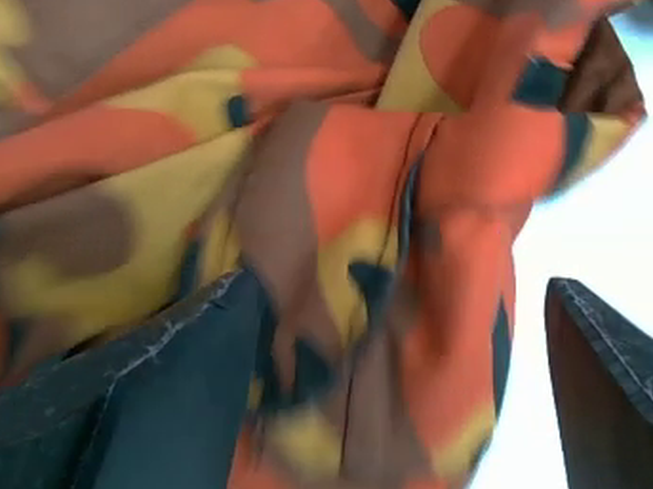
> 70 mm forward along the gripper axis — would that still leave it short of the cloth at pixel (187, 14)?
Yes.
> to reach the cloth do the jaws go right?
No.
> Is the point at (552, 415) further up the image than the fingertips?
No.
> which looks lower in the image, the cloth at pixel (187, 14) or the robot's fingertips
The robot's fingertips.
